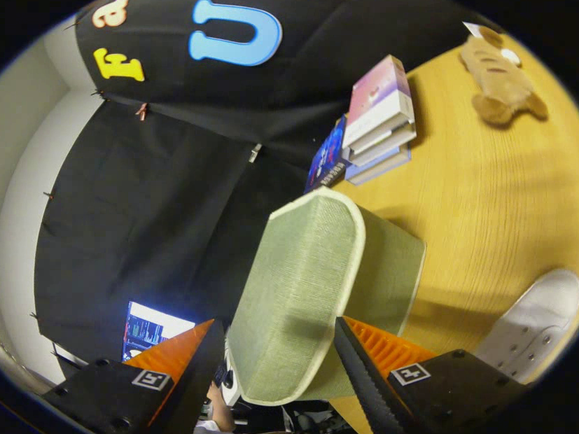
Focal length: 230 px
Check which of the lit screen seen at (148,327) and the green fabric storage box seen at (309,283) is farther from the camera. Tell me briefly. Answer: The lit screen is farther.
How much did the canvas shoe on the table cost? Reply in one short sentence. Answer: I can't tell what the shoe cost from a photo.
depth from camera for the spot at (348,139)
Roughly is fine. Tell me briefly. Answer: Looks like 388 millimeters.
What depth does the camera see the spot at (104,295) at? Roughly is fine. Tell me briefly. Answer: About 820 millimeters.
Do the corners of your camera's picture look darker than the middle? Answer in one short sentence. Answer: Yes, the corners are dark, as if seen through a round wide-angle lens.
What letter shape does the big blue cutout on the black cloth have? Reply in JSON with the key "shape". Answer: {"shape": "U"}
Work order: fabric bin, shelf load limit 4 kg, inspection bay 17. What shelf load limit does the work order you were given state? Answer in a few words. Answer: 4 kg
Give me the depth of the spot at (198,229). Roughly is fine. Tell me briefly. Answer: 995 millimeters.
